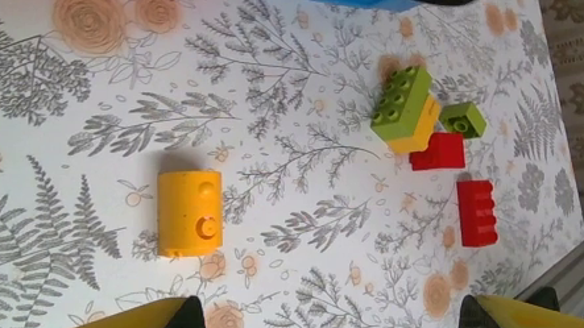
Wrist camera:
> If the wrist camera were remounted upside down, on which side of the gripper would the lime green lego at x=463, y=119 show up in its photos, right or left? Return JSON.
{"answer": "left"}
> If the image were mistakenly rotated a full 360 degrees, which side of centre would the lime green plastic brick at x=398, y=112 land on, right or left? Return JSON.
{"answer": "right"}
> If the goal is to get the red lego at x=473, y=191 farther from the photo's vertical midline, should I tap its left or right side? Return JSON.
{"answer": "left"}
